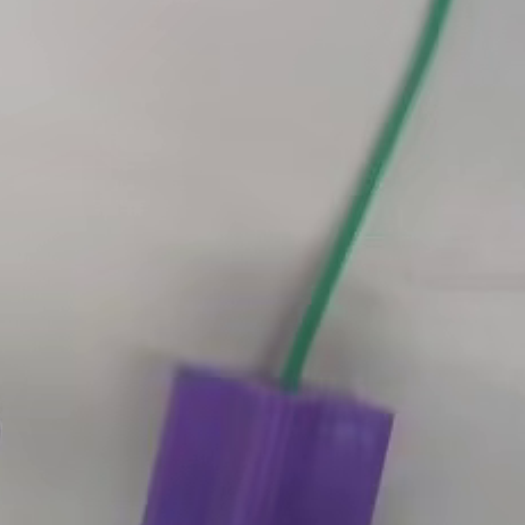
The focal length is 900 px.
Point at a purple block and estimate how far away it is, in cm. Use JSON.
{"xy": [269, 476], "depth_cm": 11.0}
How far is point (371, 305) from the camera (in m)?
0.135
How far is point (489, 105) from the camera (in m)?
0.132
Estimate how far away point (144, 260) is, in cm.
14.1
